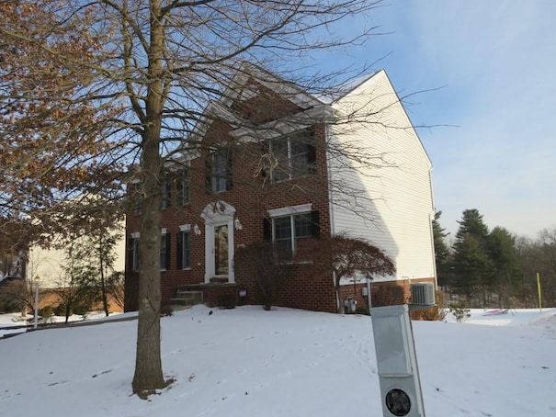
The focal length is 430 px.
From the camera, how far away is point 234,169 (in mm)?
7118

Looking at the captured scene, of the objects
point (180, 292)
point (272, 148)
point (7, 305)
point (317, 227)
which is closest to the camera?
point (272, 148)

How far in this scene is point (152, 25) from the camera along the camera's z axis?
248 inches

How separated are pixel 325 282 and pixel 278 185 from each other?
6203mm

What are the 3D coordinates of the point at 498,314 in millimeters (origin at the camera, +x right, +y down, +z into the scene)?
(11618, 5591, 22699)

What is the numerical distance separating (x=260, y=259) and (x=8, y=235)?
693 centimetres

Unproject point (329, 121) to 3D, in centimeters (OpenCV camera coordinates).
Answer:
(73, -123, 606)

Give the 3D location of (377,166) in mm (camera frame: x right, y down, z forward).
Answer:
(1413, -596, 6094)

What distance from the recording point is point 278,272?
12627mm

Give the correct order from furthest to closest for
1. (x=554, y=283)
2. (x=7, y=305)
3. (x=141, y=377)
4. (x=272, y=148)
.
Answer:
(x=554, y=283) → (x=7, y=305) → (x=272, y=148) → (x=141, y=377)

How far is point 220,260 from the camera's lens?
16.6m

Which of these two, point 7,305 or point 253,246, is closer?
point 253,246

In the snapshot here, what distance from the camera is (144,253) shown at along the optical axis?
628 centimetres

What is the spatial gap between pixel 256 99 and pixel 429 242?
1475 centimetres

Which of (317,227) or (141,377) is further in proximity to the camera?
(317,227)

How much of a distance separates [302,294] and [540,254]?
36449mm

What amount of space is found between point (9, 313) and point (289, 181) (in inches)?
966

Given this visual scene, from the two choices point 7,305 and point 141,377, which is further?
point 7,305

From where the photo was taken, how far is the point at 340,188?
6.16 meters

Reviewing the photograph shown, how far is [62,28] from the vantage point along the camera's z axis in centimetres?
546

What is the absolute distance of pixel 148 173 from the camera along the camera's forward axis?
19.3ft

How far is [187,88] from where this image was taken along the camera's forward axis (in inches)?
252

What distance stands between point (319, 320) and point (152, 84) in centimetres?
677
